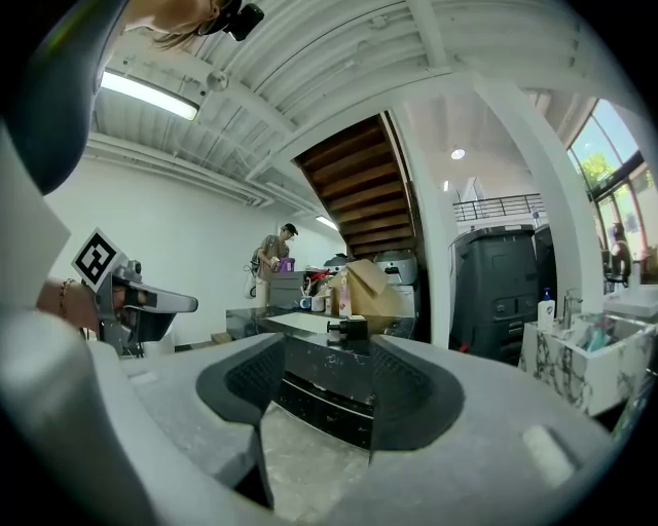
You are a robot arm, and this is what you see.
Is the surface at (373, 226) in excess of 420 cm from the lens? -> No.
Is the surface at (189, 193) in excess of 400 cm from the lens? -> No.
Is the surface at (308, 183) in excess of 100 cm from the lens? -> Yes.
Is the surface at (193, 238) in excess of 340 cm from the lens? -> No.
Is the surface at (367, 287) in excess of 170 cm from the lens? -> No.
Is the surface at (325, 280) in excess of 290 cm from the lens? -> No.
